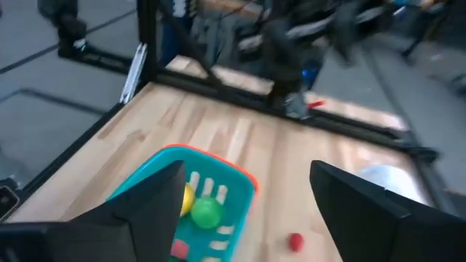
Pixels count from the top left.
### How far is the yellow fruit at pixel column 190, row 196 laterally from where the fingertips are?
Looks like 79mm left.

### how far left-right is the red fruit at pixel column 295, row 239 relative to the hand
Just about 91mm right.

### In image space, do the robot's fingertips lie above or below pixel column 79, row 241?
The robot's fingertips appear above pixel column 79, row 241 in the 2D image.

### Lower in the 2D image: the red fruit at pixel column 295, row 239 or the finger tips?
In the 2D image, the red fruit at pixel column 295, row 239 appears lower than the finger tips.

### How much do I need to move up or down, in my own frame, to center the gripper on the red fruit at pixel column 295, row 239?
That's 243mm down, gripper frame.

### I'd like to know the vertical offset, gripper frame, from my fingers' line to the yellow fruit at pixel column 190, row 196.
Estimate: 179mm down.

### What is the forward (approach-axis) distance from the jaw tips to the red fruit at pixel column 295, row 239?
That'd be 199mm.

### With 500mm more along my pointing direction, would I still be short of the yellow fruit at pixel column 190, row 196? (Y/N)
N

